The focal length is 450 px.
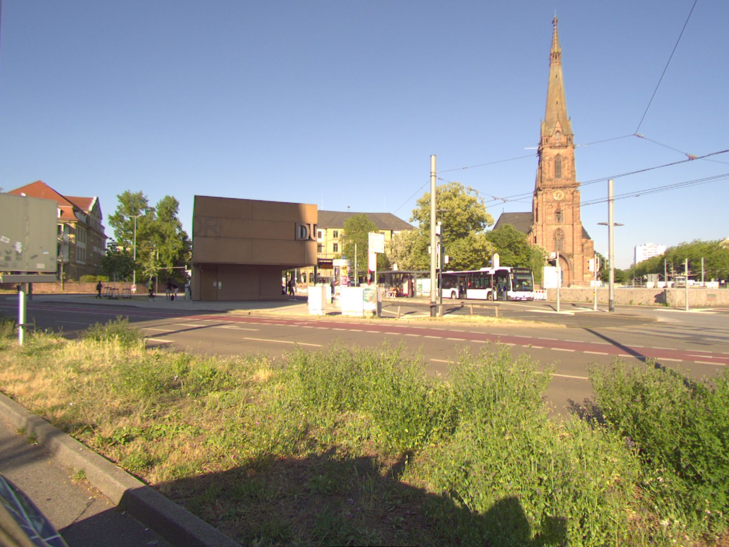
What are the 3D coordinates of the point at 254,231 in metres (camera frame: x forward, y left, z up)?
(34.22, 8.29, 3.04)

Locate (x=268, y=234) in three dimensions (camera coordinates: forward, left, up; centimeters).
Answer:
(3463, 726, 284)

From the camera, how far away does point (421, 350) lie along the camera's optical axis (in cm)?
1062

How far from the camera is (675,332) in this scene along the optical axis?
15.3 meters

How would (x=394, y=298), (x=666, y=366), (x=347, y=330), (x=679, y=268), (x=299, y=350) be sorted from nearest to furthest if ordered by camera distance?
(x=666, y=366)
(x=299, y=350)
(x=347, y=330)
(x=679, y=268)
(x=394, y=298)

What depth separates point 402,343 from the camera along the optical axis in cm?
1179

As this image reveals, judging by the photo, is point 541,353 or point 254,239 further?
point 254,239

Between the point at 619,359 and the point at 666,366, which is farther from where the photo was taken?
the point at 619,359

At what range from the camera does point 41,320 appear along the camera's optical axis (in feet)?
69.2

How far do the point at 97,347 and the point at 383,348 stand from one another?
6013mm

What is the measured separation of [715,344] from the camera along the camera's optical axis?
1207cm

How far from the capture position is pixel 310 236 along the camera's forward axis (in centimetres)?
3578

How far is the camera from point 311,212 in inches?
1412

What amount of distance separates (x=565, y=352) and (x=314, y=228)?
2795 centimetres

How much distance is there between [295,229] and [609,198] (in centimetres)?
2177

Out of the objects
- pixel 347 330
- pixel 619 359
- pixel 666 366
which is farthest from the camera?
pixel 347 330

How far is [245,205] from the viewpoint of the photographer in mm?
34047

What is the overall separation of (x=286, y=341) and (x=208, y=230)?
75.7 ft

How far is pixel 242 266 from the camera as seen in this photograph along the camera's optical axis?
34544mm

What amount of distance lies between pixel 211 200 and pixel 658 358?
30.2 metres

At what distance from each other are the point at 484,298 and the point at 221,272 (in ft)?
73.2

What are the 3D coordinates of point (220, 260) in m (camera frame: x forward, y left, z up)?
(33.29, 10.44, 0.92)
